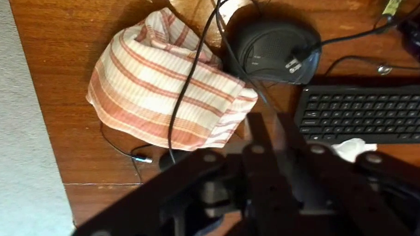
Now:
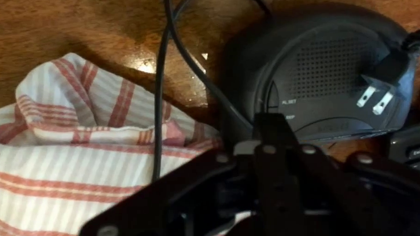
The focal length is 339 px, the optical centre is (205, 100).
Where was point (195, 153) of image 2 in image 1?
[210, 68]
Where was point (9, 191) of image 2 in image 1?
[138, 62]
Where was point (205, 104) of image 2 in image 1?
[219, 46]
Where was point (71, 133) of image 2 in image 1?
[165, 46]
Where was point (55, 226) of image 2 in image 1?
[149, 80]
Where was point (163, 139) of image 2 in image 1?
[198, 58]
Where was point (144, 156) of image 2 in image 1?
[189, 63]
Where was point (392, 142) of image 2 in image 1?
[305, 90]
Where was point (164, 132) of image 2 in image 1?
[200, 55]
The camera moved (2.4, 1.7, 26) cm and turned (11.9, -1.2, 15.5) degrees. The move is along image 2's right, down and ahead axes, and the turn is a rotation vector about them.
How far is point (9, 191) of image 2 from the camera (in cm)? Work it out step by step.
In image 1: (138, 62)
Lens distortion: small
Without the rotation = (138, 62) rotated by (-11.9, 1.2, -15.5) degrees = (147, 150)
Shift in x = 147 − 9 = 138 px
Pixels from centre = 147 − 205 = -58 px
Depth = (focal length × move right − pixels from centre × move ahead) ÷ shift = (339 × 2.4 − (-58) × 26) ÷ 138 = (813.6 − (-1508)) ÷ 138 = 2321.6 ÷ 138 = 16.8 cm
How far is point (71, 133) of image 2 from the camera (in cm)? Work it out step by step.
In image 1: (165, 46)
Lens distortion: small
Without the rotation = (165, 46) rotated by (-11.9, 1.2, -15.5) degrees = (169, 128)
Shift in x = 169 − 71 = 98 px
Pixels from centre = 169 − 205 = -36 px
Depth = (focal length × move right − pixels from centre × move ahead) ÷ shift = (339 × 2.4 − (-36) × 26) ÷ 98 = (813.6 − (-936)) ÷ 98 = 1749.6 ÷ 98 = 17.9 cm
